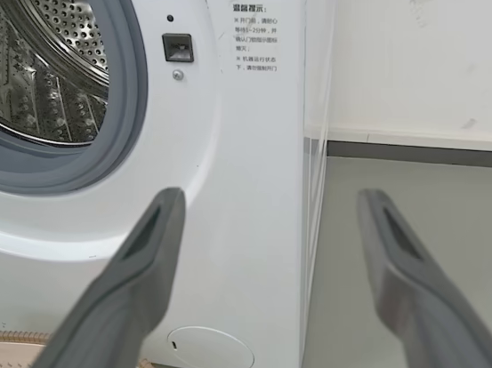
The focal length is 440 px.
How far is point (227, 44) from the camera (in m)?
0.308
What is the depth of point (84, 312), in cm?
7.6
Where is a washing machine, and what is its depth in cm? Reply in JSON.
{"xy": [36, 26], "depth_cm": 77.2}
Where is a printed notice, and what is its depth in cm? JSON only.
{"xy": [256, 32], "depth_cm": 30.0}
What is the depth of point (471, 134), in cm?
94.9
